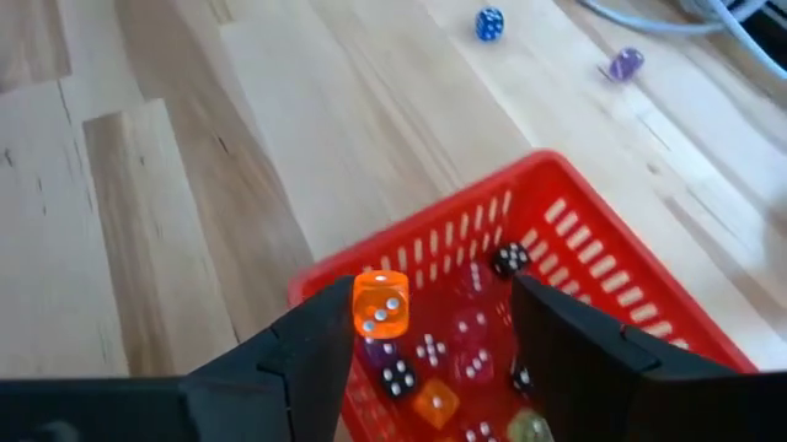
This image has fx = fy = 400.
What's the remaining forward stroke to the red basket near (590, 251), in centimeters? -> 4.4 centimeters.
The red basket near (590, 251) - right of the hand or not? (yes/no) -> yes
